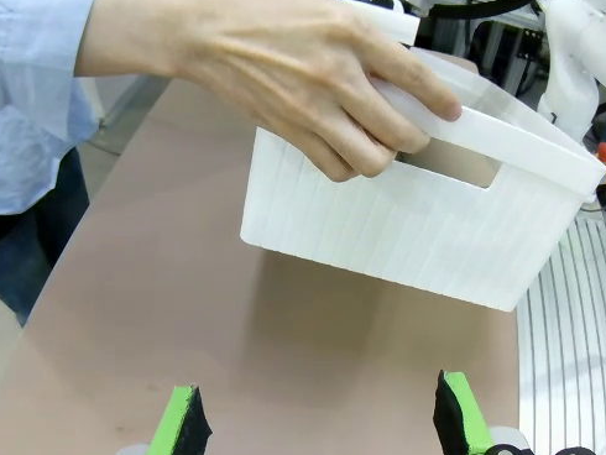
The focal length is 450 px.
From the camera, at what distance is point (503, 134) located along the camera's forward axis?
0.252 meters

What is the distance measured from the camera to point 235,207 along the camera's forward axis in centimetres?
61.0

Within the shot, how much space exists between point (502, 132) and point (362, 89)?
0.327 feet

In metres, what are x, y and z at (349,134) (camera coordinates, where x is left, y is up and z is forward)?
(-0.024, 0.047, 0.223)

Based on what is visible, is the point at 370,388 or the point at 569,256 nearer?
the point at 370,388

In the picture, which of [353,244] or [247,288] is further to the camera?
[247,288]

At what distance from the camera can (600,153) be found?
2.839ft

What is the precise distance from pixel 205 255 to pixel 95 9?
38.4cm

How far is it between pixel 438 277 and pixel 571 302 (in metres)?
0.532

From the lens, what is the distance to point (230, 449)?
40.8 centimetres

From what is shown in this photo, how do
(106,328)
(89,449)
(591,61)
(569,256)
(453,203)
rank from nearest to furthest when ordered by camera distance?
(453,203), (89,449), (106,328), (591,61), (569,256)

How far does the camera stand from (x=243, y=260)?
55.5 cm

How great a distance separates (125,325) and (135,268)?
0.082m

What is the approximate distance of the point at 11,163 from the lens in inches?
20.02

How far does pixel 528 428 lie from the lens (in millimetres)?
557

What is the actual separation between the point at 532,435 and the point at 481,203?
0.461 metres

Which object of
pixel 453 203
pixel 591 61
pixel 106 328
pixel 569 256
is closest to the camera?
pixel 453 203

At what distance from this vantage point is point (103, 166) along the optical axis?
201.4 cm

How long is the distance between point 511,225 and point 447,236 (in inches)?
1.93

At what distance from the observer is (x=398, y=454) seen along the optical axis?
16.27 inches

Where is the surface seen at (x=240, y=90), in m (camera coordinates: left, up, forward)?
(0.032, 0.071, 0.224)

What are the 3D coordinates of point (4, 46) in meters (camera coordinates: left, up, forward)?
(0.170, 0.109, 0.205)

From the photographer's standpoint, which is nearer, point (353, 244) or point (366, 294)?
point (353, 244)
